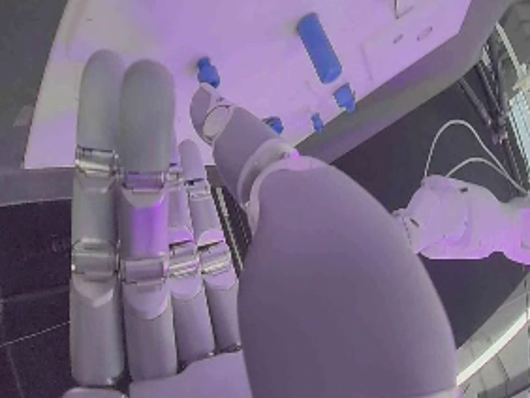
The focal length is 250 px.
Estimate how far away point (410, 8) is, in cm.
16.6
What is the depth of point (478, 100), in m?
0.59
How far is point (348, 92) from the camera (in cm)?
28.2
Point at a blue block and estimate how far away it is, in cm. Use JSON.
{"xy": [326, 64], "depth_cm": 15.0}
